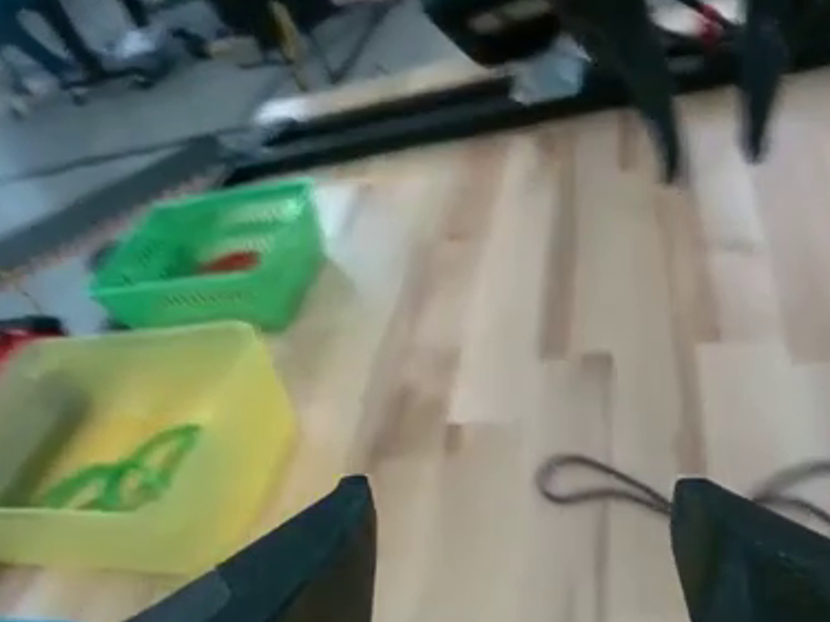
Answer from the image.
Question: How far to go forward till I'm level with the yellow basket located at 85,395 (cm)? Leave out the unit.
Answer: 34.0

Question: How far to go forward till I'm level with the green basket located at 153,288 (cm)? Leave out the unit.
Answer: 37.1

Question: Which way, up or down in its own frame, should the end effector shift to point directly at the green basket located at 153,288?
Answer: down

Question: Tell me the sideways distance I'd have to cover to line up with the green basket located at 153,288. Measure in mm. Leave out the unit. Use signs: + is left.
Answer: 217

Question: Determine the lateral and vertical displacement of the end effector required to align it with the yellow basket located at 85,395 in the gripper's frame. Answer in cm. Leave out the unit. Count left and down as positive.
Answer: [25.9, 11.2]

